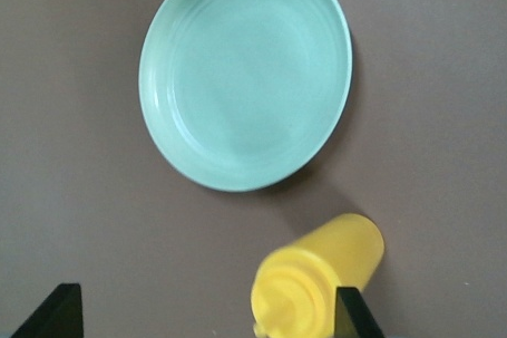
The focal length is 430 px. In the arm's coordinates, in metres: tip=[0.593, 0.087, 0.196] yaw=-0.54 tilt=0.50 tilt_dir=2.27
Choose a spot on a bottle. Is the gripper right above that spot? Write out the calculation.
Bottle: pixel (319, 288)
Going straight down, the gripper lands at: (270, 262)
Gap right in the image ≈ 0.025 m
Gap up in the image ≈ -0.009 m
Image right, in the arm's axes = (cos(yaw), sin(yaw)) = (cos(-0.54), sin(-0.54)) = (0.858, -0.514)
Image up, in the arm's axes = (-sin(yaw), cos(yaw)) = (0.514, 0.858)
Move = gap right × image right + gap up × image up = 0.025 × (0.858, -0.514) + (-0.009) × (0.514, 0.858) = (0.017, -0.021) m
Goal = tip + move = (0.593, 0.087) + (0.017, -0.021) = (0.610, 0.066) m
Distance to move = √(0.017² + (-0.021)²) = 0.027 m
Lined up (within 0.02 m)? 0.027 ≥ 0.02, so no
